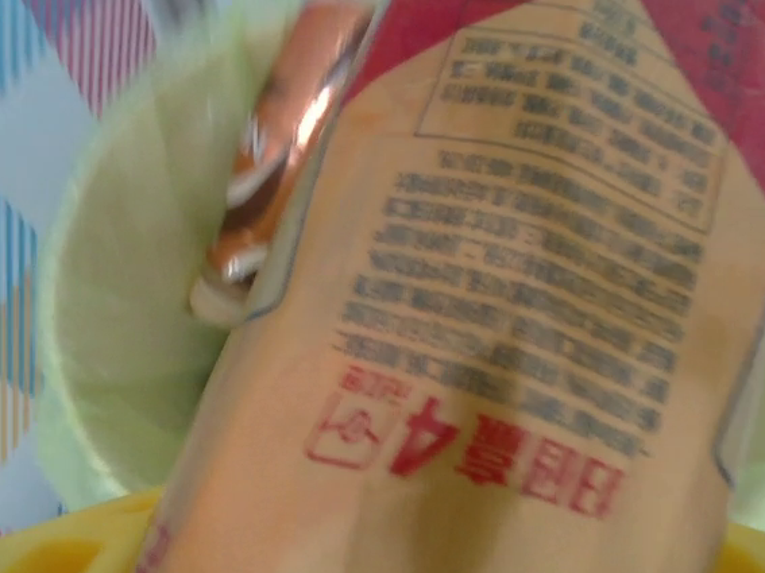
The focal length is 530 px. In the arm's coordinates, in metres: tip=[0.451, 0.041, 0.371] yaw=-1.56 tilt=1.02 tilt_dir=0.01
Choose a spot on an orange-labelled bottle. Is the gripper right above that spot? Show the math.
Orange-labelled bottle: pixel (277, 161)
Going straight down, the gripper lands at: (379, 509)
Gap right in the image ≈ -0.042 m
Gap up in the image ≈ 0.154 m
Image right, in the arm's axes = (cos(yaw), sin(yaw)) = (cos(-1.56), sin(-1.56)) = (0.011, -1.000)
Image up, in the arm's axes = (-sin(yaw), cos(yaw)) = (1.000, 0.011)
Move = gap right · image right + gap up · image up = -0.042 · (0.011, -1.000) + 0.154 · (1.000, 0.011) = (0.154, 0.044) m
Target = tip + move = (0.451, 0.041) + (0.154, 0.044) = (0.605, 0.085) m
Length of the move = √(0.154² + 0.044²) = 0.160 m
Lined up (within 0.02 m)? 0.160 ≥ 0.02, so no
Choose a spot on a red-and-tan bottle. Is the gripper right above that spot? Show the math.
Red-and-tan bottle: pixel (491, 322)
Going straight down, the gripper lands at: (379, 509)
Gap right in the image ≈ 0.011 m
Gap up in the image ≈ 0.006 m
Image right, in the arm's axes = (cos(yaw), sin(yaw)) = (cos(-1.56), sin(-1.56)) = (0.011, -1.000)
Image up, in the arm's axes = (-sin(yaw), cos(yaw)) = (1.000, 0.011)
Move = gap right · image right + gap up · image up = 0.011 · (0.011, -1.000) + 0.006 · (1.000, 0.011) = (0.006, -0.011) m
Target = tip + move = (0.451, 0.041) + (0.006, -0.011) = (0.457, 0.030) m
Length of the move = √(0.006² + (-0.011)²) = 0.013 m
Lined up (within 0.02 m)? 0.013 < 0.02, so yes
